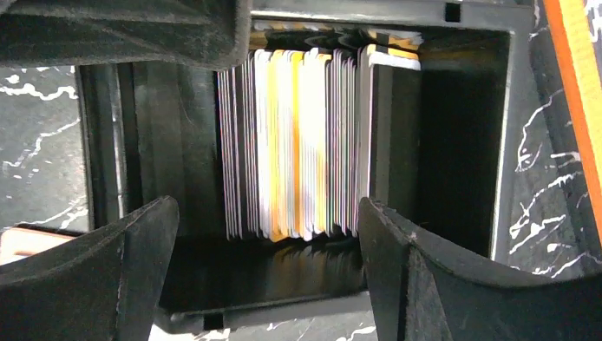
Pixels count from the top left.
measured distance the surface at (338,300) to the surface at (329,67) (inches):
4.0
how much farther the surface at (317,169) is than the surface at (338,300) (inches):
1.2
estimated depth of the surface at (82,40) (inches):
3.5
